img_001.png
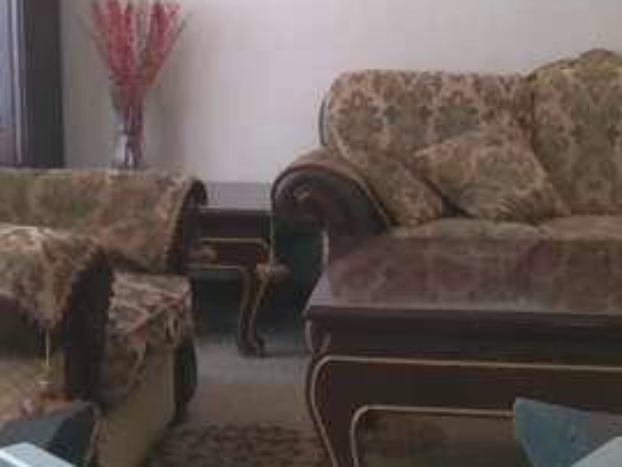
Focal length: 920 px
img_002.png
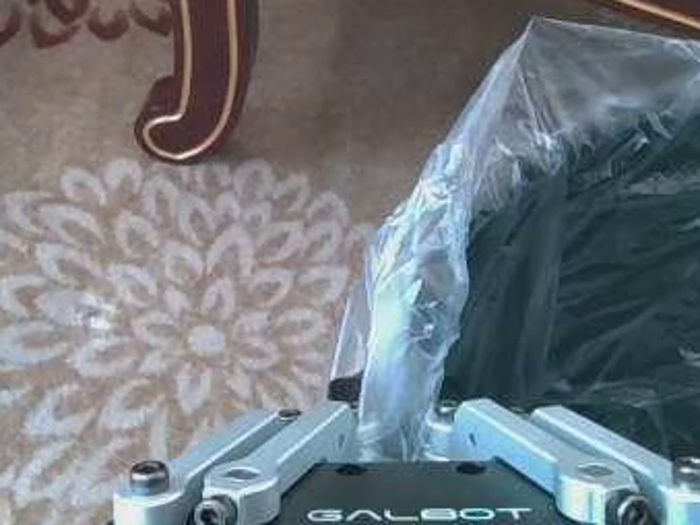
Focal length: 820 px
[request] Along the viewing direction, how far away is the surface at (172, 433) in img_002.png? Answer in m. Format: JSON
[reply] {"answer_m": 0.63}
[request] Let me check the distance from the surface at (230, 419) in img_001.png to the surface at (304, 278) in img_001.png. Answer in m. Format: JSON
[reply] {"answer_m": 0.69}
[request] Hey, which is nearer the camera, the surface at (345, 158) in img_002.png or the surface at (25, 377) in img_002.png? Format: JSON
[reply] {"answer": "surface at (25, 377) in img_002.png"}
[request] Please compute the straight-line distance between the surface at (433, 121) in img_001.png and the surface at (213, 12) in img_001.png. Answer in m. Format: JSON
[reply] {"answer_m": 1.03}
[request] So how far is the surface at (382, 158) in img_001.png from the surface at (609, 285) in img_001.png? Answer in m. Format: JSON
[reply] {"answer_m": 1.24}
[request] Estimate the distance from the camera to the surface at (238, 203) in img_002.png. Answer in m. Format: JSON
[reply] {"answer_m": 0.79}
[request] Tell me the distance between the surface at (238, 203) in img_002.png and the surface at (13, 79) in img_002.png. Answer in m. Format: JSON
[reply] {"answer_m": 0.26}
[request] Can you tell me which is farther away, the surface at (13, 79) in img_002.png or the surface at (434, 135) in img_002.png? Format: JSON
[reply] {"answer": "surface at (434, 135) in img_002.png"}
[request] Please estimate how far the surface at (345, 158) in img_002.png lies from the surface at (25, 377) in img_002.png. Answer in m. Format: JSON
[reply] {"answer_m": 0.40}
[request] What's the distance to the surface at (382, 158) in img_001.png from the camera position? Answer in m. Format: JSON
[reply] {"answer_m": 2.98}
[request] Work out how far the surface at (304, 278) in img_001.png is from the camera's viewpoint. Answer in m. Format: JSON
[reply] {"answer_m": 3.05}
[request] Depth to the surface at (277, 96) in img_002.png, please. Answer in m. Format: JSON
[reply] {"answer_m": 0.90}
